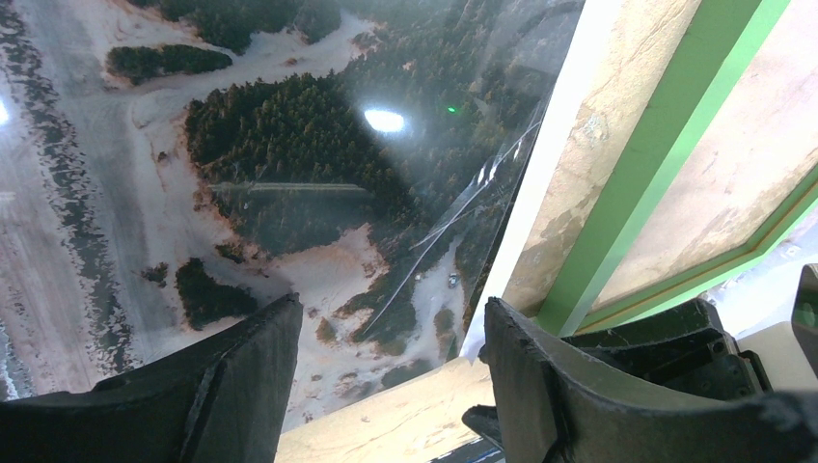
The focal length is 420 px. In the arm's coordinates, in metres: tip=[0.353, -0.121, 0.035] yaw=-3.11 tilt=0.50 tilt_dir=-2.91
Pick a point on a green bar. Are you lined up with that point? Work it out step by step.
Green bar: at (731, 24)
Going straight down, the gripper lands at: (373, 272)
Offset right in the image ≈ 0.141 m
Offset up in the image ≈ 0.075 m
Image right, in the arm's axes = (cos(yaw), sin(yaw)) = (cos(-3.11), sin(-3.11)) = (-1.000, -0.032)
Image up, in the arm's axes = (-sin(yaw), cos(yaw)) = (0.032, -1.000)
Move = offset right × image right + offset up × image up = 0.141 × (-1.000, -0.032) + 0.075 × (0.032, -1.000) = (-0.139, -0.080) m
Target = tip + move = (0.353, -0.121) + (-0.139, -0.080) = (0.214, -0.201) m
Length of the move = √((-0.139)² + (-0.080)²) = 0.160 m
Lined up (within 0.02 m)? 0.160 ≥ 0.02, so no
